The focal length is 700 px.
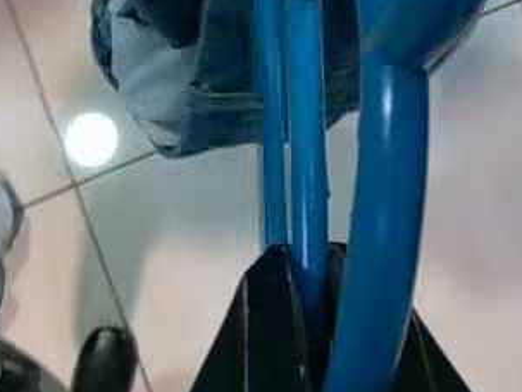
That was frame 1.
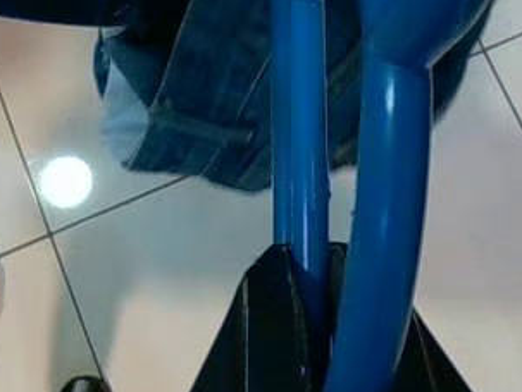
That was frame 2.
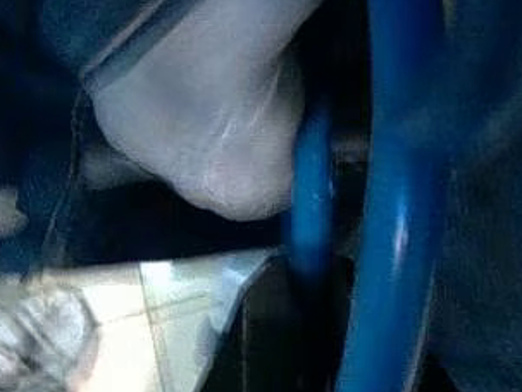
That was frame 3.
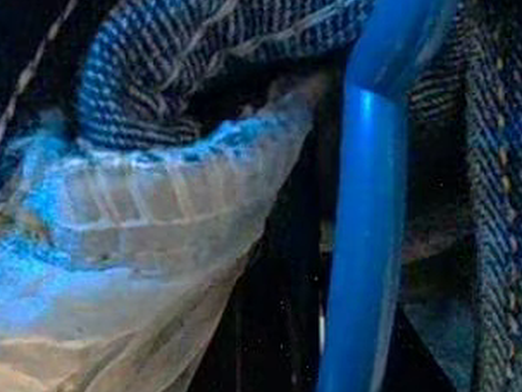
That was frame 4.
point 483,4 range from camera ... 7.1 centimeters.
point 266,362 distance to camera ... 7.4 centimeters.
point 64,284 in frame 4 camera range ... 6.1 centimeters.
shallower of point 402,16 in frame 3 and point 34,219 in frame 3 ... Point 402,16 in frame 3.
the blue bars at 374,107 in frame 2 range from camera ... 6.2 centimeters.
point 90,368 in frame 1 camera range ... 74.4 centimeters.
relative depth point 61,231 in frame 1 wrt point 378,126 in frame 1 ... 72.8 centimeters.
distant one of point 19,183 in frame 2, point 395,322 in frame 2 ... Point 19,183 in frame 2.
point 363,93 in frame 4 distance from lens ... 6.0 centimeters.
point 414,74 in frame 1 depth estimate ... 6.1 centimeters.
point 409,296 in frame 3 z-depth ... 6.4 centimeters.
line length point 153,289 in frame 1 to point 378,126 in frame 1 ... 72.4 centimeters.
